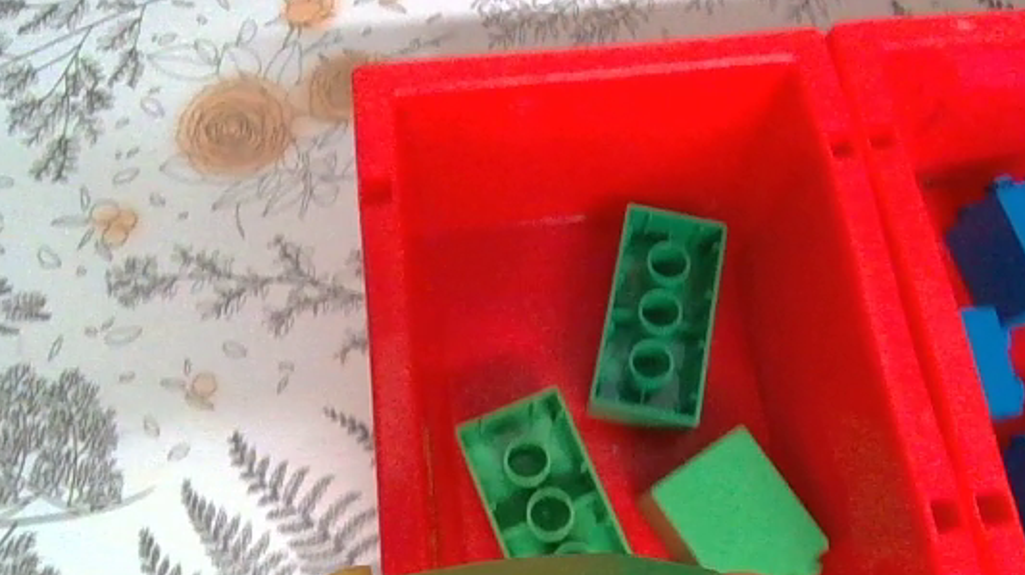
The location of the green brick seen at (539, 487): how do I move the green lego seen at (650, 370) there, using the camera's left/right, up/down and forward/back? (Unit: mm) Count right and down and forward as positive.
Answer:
-33, +33, -12
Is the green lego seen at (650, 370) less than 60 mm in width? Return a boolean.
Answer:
True
